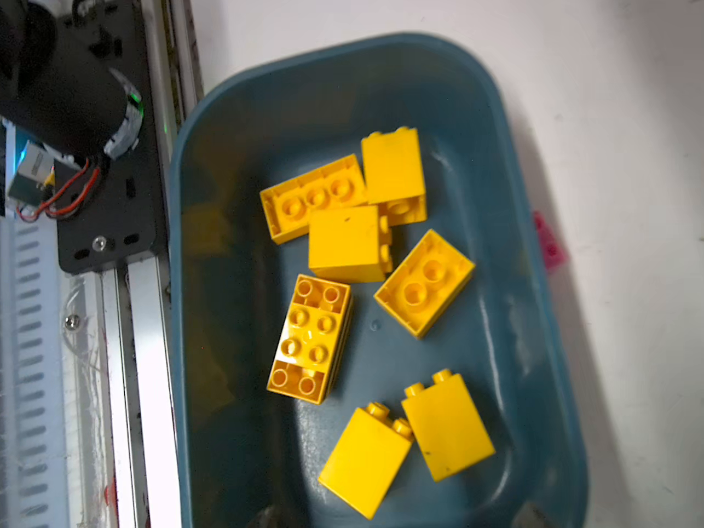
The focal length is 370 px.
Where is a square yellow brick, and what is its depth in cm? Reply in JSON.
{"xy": [394, 174], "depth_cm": 20.5}
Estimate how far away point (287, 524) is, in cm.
20.2
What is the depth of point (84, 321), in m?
0.241
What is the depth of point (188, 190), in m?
0.185
